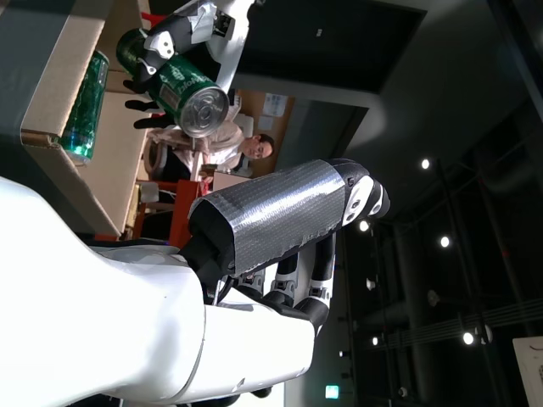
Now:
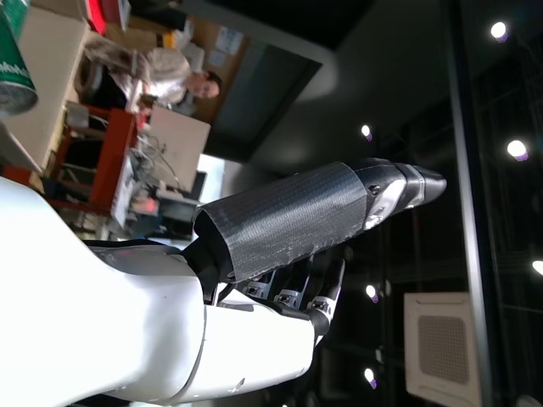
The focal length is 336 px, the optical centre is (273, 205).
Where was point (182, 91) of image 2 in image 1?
[238, 156]
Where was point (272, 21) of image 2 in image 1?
[313, 79]
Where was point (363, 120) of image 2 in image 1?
[421, 154]
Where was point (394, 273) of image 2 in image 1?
[492, 315]
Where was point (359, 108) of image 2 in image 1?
[413, 142]
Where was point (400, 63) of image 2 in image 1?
[449, 91]
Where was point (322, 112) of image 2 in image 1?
[376, 154]
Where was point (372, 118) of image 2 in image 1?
[430, 150]
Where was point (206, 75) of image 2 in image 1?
[259, 138]
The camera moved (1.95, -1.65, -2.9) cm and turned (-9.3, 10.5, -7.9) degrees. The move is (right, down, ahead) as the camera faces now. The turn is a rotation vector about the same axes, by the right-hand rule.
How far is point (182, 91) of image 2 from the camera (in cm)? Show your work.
In image 1: (238, 156)
Lens distortion: small
Without the rotation = (238, 156) rotated by (9.3, -10.5, 7.9) degrees = (183, 86)
Parallax in y = 86 - 91 = -5 px, too small to triangulate
Depth ~ 251.4 cm
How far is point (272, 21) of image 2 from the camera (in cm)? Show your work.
In image 1: (313, 79)
Lens distortion: small
Without the rotation = (313, 79) rotated by (9.3, -10.5, 7.9) degrees = (274, 17)
Parallax in y = 17 - 21 = -4 px, too small to triangulate
Depth ~ 335.8 cm
